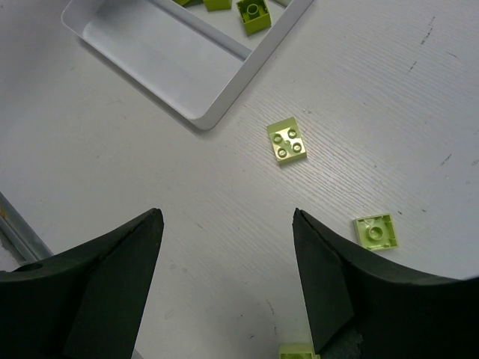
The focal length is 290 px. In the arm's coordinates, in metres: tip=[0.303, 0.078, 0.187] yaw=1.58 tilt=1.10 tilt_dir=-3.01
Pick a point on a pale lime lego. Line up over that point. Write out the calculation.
Pale lime lego: at (287, 142)
Going straight down, the gripper lands at: (270, 230)
Offset right in the picture ≈ 0.022 m
Offset up in the picture ≈ 0.089 m
Picture right, in the arm's axes = (cos(yaw), sin(yaw)) = (cos(1.58), sin(1.58)) = (-0.009, 1.000)
Picture up, in the arm's axes = (-sin(yaw), cos(yaw)) = (-1.000, -0.009)
Move = offset right · picture right + offset up · picture up = 0.022 · (-0.009, 1.000) + 0.089 · (-1.000, -0.009) = (-0.089, 0.021) m
New position = tip + move = (0.303, 0.078) + (-0.089, 0.021) = (0.214, 0.099) m
Length of the move = √((-0.089)² + 0.021²) = 0.091 m
Lined up before the move (within 0.02 m)? 0.091 ≥ 0.02, so no
